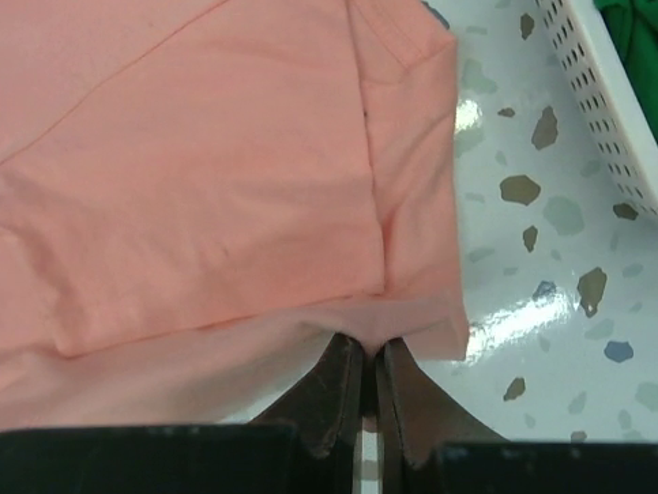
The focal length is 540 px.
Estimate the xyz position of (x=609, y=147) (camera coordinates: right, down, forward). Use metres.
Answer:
(0.133, -0.047, 0.244)

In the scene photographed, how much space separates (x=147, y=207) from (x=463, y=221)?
6.64 inches

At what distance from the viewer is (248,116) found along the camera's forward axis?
11.43 inches

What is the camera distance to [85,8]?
0.30 metres

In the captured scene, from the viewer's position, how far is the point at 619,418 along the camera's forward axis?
0.27m

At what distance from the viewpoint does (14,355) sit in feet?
0.99

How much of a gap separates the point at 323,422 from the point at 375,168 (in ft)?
0.71

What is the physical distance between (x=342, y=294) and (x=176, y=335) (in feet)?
0.30

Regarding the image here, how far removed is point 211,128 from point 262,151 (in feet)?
0.10

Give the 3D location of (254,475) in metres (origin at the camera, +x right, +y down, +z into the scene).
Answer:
(-0.005, 0.014, 0.032)

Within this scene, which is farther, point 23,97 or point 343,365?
point 23,97

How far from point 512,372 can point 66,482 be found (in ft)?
0.91

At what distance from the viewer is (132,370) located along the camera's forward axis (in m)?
0.29

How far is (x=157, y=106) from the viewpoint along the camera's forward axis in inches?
11.60

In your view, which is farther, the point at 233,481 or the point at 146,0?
the point at 146,0

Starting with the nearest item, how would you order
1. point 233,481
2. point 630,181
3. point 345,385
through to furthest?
point 233,481 → point 345,385 → point 630,181

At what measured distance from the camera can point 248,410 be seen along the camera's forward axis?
284mm

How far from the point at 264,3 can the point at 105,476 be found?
0.29 metres

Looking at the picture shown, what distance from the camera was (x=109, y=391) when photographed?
28.8 centimetres

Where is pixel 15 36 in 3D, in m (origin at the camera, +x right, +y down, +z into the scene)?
(-0.165, -0.111, 0.301)

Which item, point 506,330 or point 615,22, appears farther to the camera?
point 506,330

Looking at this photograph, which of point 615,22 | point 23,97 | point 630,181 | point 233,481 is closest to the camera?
point 233,481

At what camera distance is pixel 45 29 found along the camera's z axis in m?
0.30
